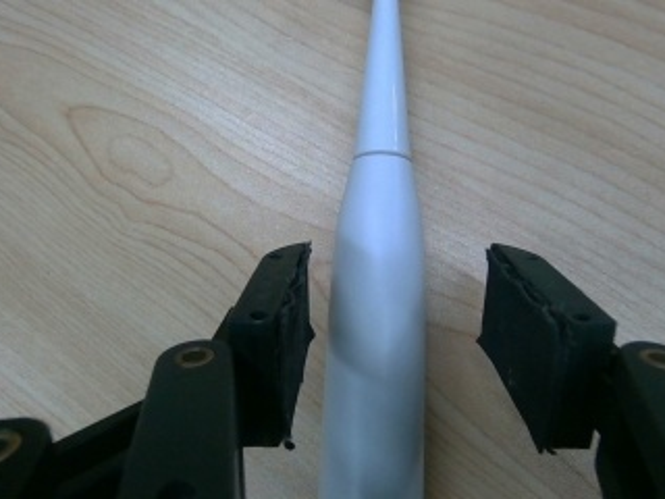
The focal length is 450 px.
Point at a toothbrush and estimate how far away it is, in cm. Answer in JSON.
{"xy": [373, 410], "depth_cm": 10.0}
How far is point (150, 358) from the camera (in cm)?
13.0
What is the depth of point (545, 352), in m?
0.072
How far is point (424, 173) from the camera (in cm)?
13.2
